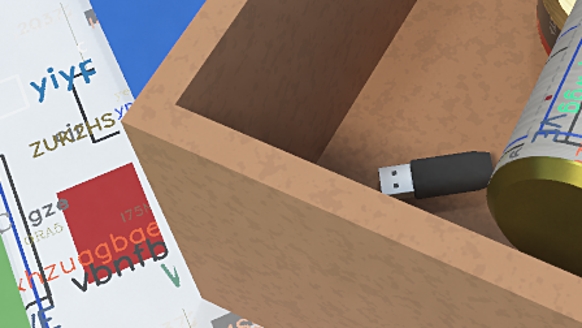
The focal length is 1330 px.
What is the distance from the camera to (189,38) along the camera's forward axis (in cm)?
38.9

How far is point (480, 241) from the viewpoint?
34.3 centimetres

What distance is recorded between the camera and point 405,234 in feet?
1.139

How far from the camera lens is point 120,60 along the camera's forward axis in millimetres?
529

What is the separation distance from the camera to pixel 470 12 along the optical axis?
524 mm

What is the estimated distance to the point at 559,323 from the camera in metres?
0.336
